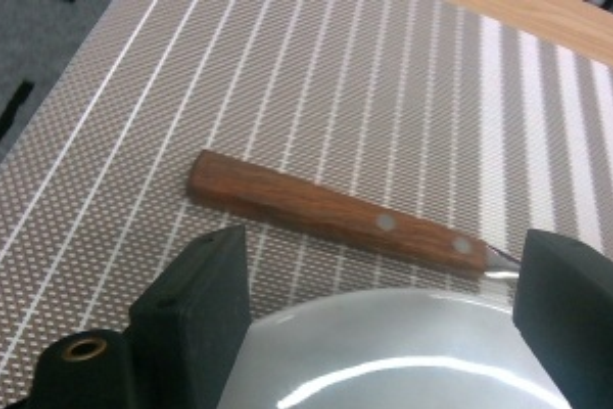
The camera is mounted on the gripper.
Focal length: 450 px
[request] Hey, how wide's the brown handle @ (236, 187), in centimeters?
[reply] 1.4 cm
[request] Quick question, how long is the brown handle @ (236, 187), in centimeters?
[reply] 9.9 cm
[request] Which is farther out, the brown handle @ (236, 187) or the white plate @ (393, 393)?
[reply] the brown handle
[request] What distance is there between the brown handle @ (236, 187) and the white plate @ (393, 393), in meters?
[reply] 0.075 m
